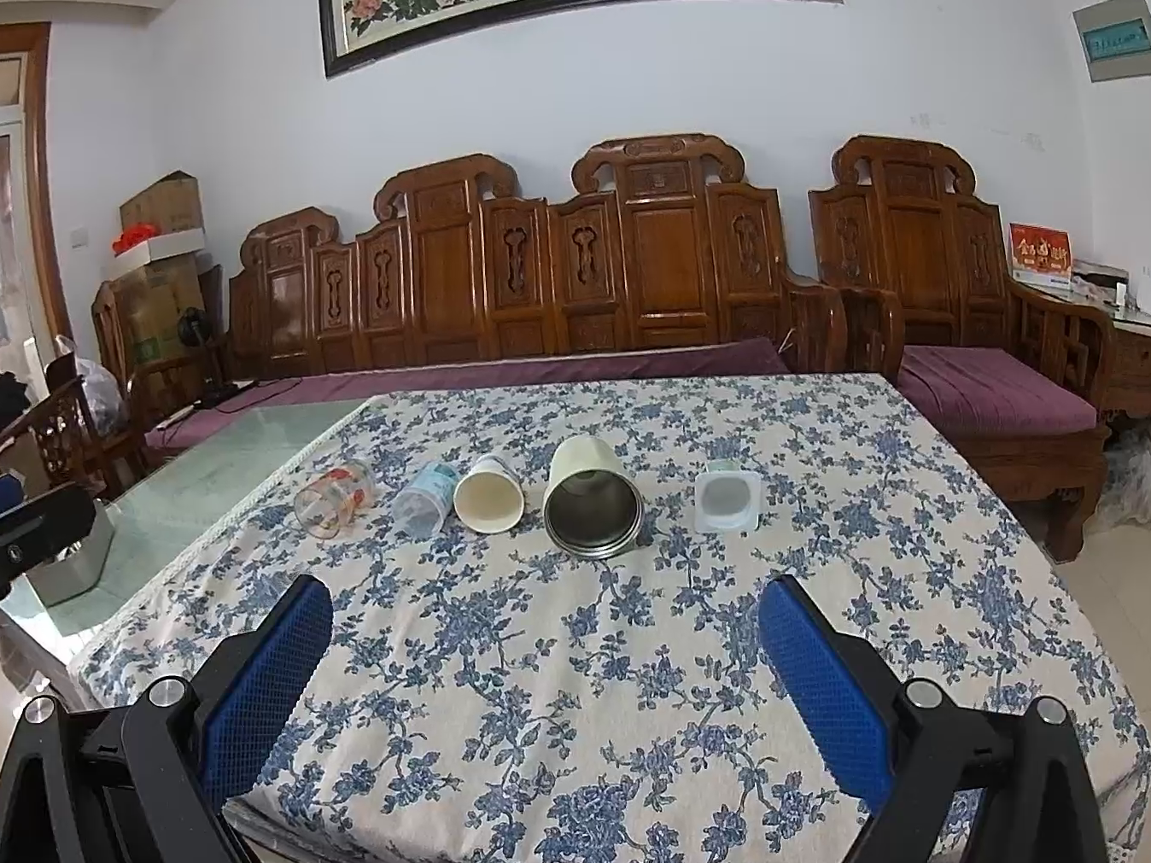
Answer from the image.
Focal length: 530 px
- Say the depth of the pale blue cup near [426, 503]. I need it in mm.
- About 537 mm.
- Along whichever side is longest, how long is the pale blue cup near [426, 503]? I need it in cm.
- About 9.3 cm.
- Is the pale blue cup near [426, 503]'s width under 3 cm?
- No.
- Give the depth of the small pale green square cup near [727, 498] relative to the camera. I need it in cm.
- About 48.0 cm.
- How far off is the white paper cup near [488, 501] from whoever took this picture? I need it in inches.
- About 21.3 in.
